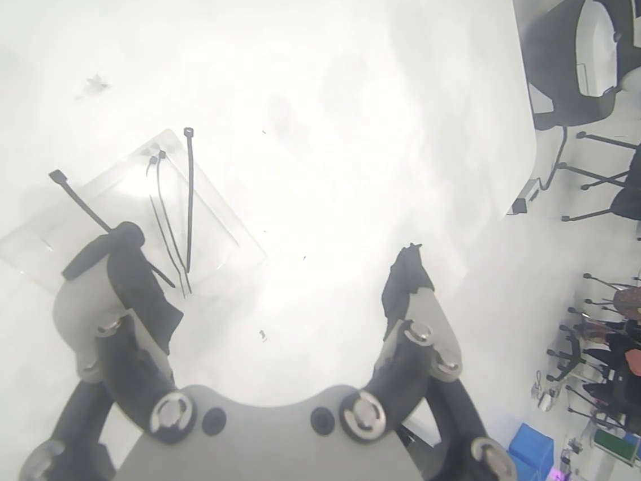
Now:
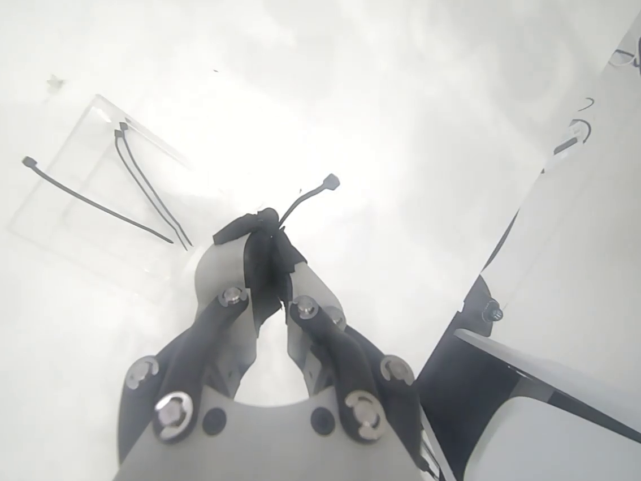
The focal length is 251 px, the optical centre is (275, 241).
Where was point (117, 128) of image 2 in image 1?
[155, 154]
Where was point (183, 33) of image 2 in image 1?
[247, 90]
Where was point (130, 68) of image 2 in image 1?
[187, 101]
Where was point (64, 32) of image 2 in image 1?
[128, 40]
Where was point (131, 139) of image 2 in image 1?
[164, 169]
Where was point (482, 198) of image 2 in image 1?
hidden
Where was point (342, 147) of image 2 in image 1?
[345, 228]
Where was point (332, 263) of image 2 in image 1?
[314, 331]
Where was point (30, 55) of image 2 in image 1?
[79, 47]
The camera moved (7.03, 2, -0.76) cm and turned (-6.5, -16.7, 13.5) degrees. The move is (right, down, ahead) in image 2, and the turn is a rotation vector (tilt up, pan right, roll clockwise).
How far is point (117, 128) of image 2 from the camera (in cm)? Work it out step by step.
Same point in image 1: (155, 154)
Lens distortion: small
With the camera's turn undone = (155, 154) rotated by (6.5, 16.7, -13.5) degrees = (214, 152)
Disparity in x = 214 - 117 = 97 px
Pixels from centre = 214 - 275 = -61 px
Depth = (focal length * move right - pixels from centre * move ahead) / disparity = (251 * 7.03 - (-61) * (-0.76)) / 97 = (1764.53 - 46.36) / 97 = 1718.17 / 97 = 17.7 cm
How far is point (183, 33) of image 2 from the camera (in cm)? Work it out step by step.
Same point in image 1: (247, 90)
Lens distortion: small
With the camera's turn undone = (247, 90) rotated by (6.5, 16.7, -13.5) degrees = (280, 53)
Disparity in x = 280 - 183 = 97 px
Pixels from centre = 280 - 275 = 5 px
Depth = (focal length * move right - pixels from centre * move ahead) / disparity = (251 * 7.03 - 5 * (-0.76)) / 97 = (1764.53 - (-3.8)) / 97 = 1768.33 / 97 = 18.2 cm
